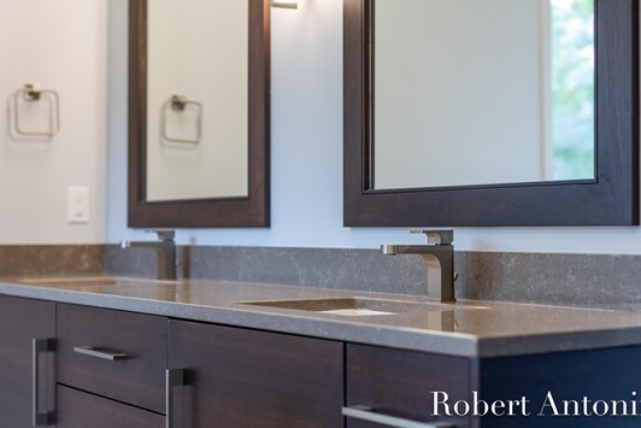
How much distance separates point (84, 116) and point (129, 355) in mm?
1329

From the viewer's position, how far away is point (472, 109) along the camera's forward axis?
2.07 m

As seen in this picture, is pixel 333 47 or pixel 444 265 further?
pixel 333 47

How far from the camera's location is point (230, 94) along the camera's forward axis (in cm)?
272

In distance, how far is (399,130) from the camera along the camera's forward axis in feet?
7.26

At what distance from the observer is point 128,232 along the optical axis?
3.12 m

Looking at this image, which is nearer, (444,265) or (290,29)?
(444,265)

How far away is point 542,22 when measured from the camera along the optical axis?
6.34 feet

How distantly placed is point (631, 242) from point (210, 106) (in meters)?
1.41

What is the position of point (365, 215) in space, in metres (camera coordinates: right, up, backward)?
(0.10, 0.00, -2.23)

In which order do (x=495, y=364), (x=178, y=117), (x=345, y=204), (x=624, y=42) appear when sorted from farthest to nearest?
(x=178, y=117) > (x=345, y=204) > (x=624, y=42) > (x=495, y=364)

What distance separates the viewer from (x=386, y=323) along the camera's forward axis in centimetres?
149

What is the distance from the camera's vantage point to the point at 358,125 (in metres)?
2.27

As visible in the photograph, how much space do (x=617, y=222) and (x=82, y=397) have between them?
1216mm

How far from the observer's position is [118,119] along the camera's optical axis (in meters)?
3.19

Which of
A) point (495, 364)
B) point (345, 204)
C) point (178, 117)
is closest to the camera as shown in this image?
point (495, 364)

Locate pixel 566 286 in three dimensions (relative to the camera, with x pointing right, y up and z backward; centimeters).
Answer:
(44, -13, -182)

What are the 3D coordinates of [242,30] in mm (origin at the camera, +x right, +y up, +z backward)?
(-203, 479, -2664)

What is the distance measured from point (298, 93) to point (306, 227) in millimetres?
326

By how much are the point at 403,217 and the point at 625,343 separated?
2.44 ft

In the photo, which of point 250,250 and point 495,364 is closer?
point 495,364

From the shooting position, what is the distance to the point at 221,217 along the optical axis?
106 inches

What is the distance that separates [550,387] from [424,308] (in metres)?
0.58
